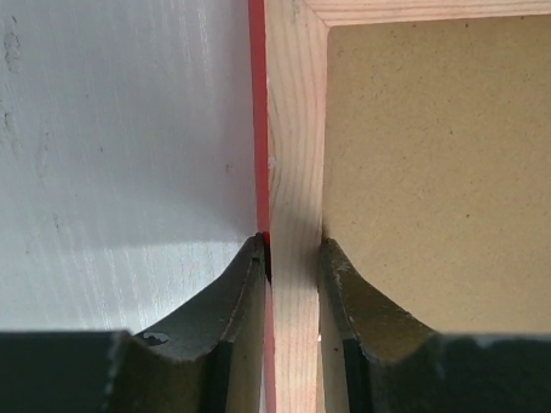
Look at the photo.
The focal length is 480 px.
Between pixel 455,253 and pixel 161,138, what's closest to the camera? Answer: pixel 161,138
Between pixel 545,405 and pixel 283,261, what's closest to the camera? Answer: pixel 545,405
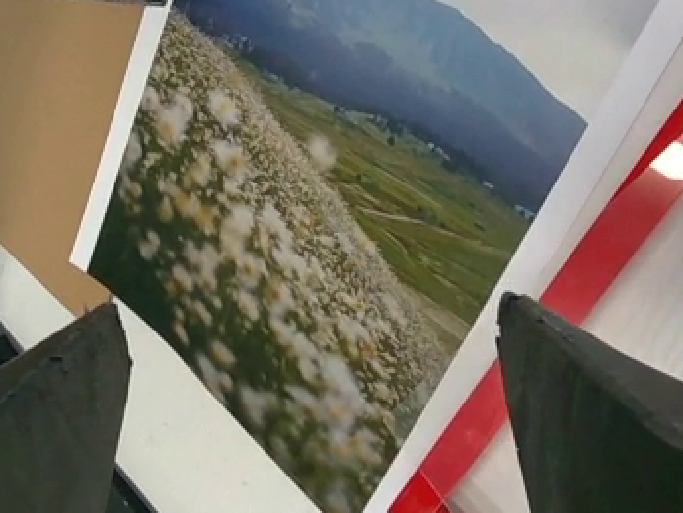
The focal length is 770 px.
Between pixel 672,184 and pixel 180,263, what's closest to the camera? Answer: pixel 672,184
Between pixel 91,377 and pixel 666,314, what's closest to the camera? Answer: pixel 91,377
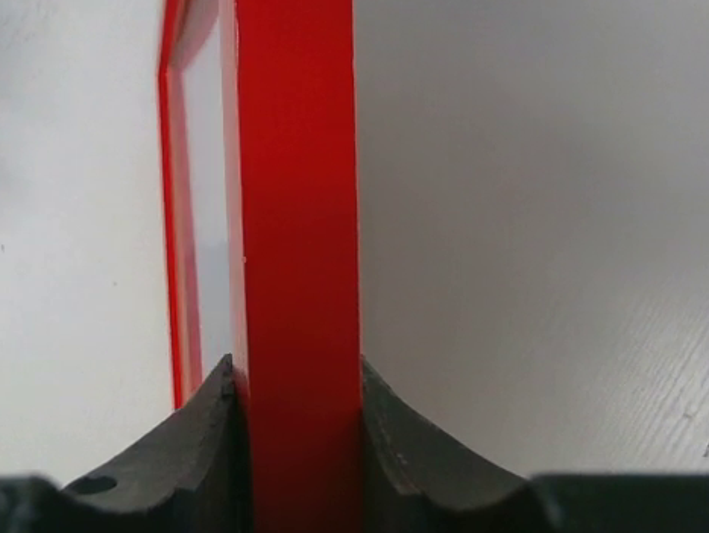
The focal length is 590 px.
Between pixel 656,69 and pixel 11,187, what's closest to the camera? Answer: pixel 656,69
